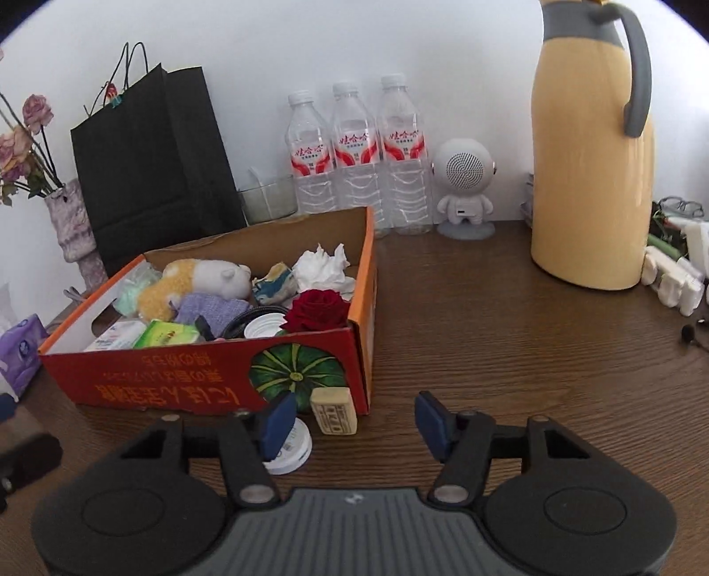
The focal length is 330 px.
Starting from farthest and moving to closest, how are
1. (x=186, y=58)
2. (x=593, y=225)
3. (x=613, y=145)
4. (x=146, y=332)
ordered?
1. (x=186, y=58)
2. (x=146, y=332)
3. (x=593, y=225)
4. (x=613, y=145)

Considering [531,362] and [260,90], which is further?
[260,90]

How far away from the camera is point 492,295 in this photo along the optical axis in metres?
0.291

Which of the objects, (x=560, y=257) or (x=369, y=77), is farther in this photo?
(x=369, y=77)

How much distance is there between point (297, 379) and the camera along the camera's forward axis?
0.185 metres

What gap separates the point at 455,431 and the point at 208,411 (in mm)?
191

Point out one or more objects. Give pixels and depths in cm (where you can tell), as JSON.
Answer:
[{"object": "orange cardboard box", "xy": [213, 386], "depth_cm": 19.7}, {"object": "plush toy", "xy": [200, 279], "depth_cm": 33.7}, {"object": "yellow jug", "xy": [590, 155], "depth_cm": 20.8}, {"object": "white round lid", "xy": [288, 448]}, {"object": "cream block", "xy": [333, 412], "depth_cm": 18.1}, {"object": "purple cloth", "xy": [208, 308]}]

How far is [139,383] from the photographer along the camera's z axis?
0.675 feet

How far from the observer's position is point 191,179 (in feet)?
1.202

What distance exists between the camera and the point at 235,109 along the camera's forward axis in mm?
404

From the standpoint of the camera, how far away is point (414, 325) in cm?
27.4

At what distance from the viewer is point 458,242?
1.323ft

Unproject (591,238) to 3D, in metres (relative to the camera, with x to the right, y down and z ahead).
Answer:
(0.221, -0.076, 0.245)

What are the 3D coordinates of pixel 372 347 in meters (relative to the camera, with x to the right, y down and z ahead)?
(0.014, 0.022, 0.258)

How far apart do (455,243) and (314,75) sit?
31.1cm

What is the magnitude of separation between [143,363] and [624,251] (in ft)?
1.369

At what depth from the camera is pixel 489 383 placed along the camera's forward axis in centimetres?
20.6

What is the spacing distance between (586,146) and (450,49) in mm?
259
